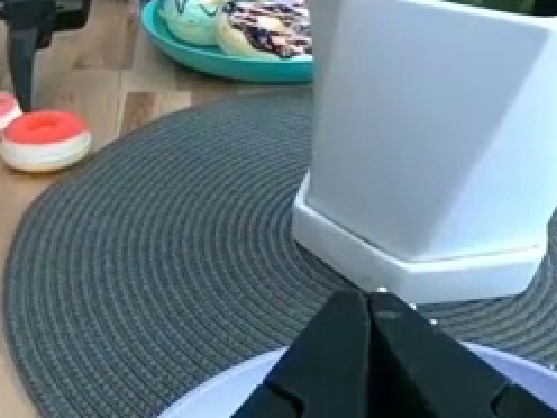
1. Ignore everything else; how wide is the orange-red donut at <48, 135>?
50 millimeters
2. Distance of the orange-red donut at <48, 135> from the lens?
417 millimeters
